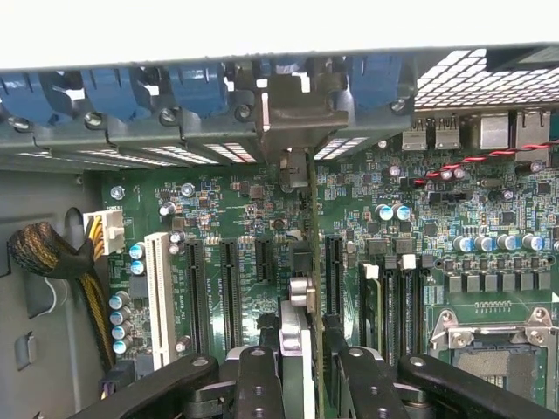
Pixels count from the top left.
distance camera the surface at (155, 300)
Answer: 19.3 centimeters.
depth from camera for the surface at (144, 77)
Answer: 8.4 centimeters.
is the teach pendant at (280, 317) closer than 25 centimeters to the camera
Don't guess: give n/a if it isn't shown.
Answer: n/a
